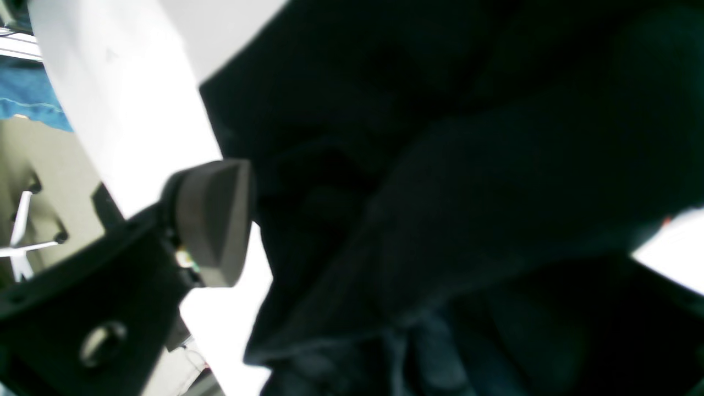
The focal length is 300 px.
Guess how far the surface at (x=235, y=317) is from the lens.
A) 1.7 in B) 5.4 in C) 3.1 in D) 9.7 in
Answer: D
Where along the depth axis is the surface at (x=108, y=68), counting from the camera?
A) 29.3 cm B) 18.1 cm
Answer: A
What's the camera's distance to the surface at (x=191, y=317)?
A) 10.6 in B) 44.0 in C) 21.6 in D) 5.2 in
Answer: A
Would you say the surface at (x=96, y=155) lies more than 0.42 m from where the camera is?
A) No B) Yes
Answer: A
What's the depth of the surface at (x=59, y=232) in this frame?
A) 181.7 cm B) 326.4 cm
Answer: A
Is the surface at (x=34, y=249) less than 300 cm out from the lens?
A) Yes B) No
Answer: A
